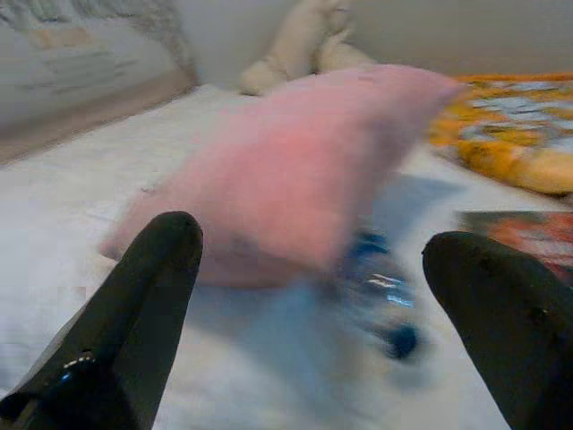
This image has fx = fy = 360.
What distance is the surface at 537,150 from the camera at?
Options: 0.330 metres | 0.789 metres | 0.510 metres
0.510 metres
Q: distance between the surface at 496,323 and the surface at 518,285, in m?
0.011 metres.
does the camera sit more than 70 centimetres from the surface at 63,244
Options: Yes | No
No
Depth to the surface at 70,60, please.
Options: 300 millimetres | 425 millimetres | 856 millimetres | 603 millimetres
856 millimetres
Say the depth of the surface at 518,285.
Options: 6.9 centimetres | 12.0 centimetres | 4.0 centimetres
6.9 centimetres
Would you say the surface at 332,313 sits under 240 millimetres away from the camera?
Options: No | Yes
No
